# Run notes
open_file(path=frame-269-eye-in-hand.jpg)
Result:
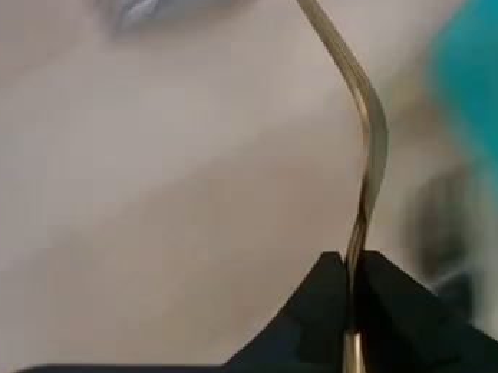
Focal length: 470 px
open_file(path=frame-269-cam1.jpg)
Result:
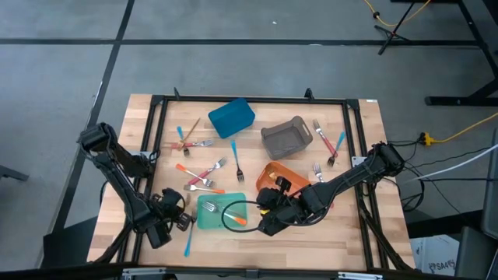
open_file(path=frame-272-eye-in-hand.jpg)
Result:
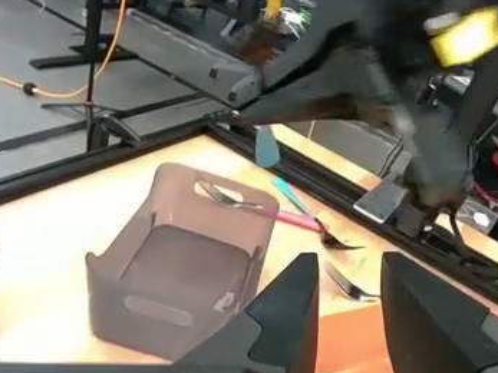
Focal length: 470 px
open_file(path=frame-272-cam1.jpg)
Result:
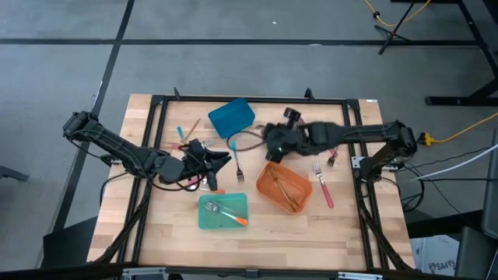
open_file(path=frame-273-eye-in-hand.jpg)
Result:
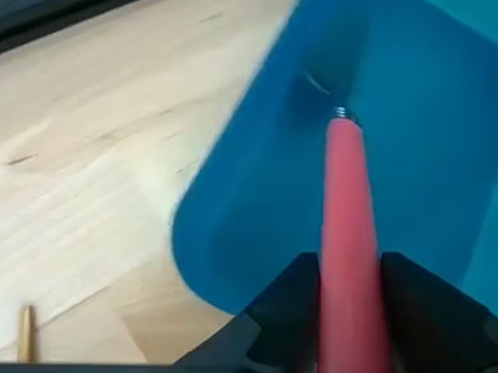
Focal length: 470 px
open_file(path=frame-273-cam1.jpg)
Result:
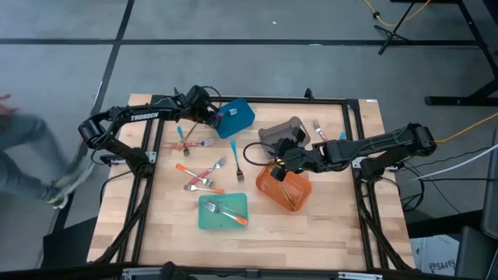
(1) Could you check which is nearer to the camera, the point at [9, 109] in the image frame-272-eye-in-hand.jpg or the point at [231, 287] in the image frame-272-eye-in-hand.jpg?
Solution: point at [231, 287] in the image frame-272-eye-in-hand.jpg
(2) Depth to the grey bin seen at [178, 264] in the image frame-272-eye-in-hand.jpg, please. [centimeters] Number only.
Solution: 50.7
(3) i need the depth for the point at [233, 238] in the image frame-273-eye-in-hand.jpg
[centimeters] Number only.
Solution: 18.6
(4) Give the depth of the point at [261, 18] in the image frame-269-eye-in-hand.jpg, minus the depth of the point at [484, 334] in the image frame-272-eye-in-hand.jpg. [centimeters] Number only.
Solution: 8.8
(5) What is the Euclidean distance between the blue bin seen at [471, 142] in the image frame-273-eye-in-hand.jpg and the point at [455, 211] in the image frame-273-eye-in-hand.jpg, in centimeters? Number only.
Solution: 3.6
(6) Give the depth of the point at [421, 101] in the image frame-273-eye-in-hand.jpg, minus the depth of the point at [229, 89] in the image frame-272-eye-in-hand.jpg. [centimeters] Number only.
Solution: -304.8
